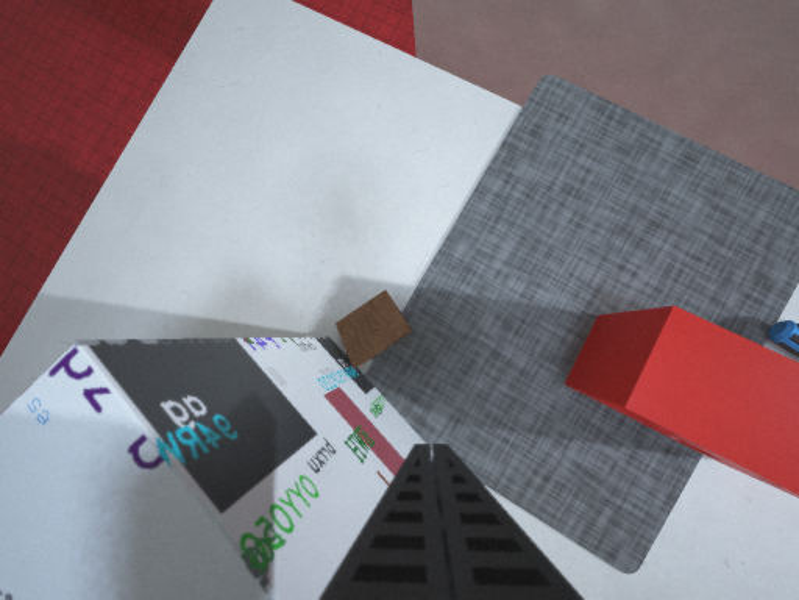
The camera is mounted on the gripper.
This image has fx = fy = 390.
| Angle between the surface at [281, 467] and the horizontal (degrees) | 90 |
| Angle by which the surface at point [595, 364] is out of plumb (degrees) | 0 |
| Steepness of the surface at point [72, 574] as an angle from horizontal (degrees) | 0 |
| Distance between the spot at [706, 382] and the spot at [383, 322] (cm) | 21.3 |
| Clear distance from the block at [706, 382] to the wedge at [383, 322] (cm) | 13.2 |
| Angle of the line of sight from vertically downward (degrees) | 8 |
